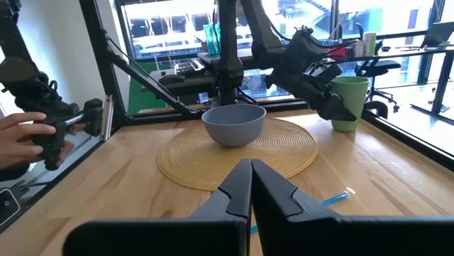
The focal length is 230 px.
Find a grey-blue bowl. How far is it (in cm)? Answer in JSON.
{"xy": [246, 114], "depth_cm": 57.7}
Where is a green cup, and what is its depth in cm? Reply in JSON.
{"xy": [349, 86], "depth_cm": 50.0}
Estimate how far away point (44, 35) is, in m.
2.435
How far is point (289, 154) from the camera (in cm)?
47.5
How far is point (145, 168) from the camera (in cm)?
48.2
